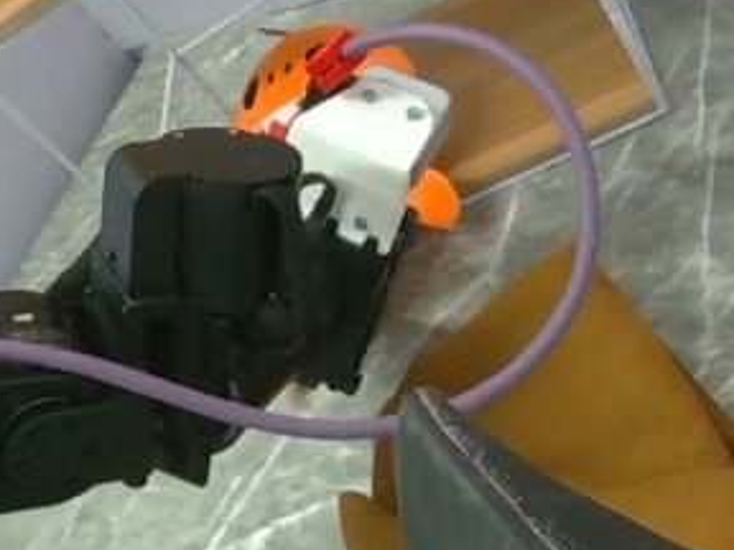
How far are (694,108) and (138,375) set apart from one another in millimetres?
360

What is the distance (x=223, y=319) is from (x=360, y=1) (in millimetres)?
510

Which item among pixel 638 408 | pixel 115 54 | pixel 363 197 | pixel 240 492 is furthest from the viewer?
pixel 115 54

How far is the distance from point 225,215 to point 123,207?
35 mm

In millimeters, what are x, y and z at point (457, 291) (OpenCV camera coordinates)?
(49, 9, 574)

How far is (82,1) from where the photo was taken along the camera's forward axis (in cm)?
95.2

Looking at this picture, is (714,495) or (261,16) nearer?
(714,495)

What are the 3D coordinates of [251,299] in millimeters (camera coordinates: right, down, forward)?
(-42, 9, 358)

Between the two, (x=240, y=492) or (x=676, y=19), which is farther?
(x=676, y=19)

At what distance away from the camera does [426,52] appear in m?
0.70

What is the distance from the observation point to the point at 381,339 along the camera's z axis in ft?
1.92

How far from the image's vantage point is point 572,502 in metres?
0.10

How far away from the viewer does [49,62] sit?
36.39 inches

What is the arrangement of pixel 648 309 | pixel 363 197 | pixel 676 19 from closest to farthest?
1. pixel 363 197
2. pixel 648 309
3. pixel 676 19

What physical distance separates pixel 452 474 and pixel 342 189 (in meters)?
0.33

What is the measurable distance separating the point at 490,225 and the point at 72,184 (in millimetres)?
459

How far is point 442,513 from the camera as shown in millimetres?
118

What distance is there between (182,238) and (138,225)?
0.02 m

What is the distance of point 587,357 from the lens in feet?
1.35

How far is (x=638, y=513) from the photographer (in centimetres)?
37.2

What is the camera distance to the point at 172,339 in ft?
1.17

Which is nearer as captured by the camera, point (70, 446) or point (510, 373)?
point (70, 446)

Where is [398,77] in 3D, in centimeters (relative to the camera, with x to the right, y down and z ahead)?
(1.2, -8.3, 43.0)
